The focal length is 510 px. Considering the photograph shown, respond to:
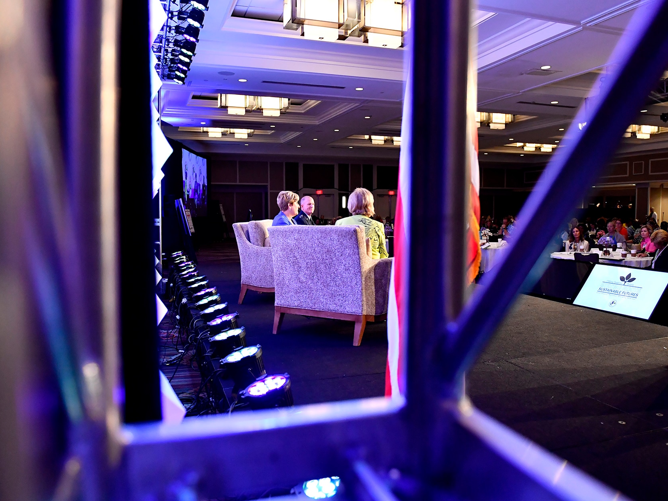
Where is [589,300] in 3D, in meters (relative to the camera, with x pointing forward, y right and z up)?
(4.87, 2.49, -0.49)

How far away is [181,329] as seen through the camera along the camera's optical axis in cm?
392

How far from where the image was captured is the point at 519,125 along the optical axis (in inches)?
464

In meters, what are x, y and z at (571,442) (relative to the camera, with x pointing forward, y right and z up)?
(2.01, 0.95, -0.77)

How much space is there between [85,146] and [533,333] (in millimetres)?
4078

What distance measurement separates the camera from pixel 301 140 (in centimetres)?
1386

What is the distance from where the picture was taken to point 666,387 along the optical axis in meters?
2.61

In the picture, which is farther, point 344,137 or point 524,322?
point 344,137

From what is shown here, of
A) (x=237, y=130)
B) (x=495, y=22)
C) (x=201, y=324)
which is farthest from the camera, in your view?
(x=237, y=130)

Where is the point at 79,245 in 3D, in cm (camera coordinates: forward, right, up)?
(25, -12, 0)

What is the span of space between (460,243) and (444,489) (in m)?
0.16

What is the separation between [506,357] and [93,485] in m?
3.27

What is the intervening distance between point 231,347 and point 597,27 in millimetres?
5046

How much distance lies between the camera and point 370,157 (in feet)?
56.6

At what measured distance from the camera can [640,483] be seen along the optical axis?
5.48 ft

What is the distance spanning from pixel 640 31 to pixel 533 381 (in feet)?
9.34

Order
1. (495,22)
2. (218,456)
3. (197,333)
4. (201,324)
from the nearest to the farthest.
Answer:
(218,456)
(197,333)
(201,324)
(495,22)

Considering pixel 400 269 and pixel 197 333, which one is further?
pixel 197 333

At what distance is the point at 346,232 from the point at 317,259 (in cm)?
36

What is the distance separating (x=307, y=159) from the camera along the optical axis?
17.1 m

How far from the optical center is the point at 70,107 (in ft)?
0.81

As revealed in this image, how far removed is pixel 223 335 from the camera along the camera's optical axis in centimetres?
210

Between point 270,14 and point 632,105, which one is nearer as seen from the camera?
point 632,105
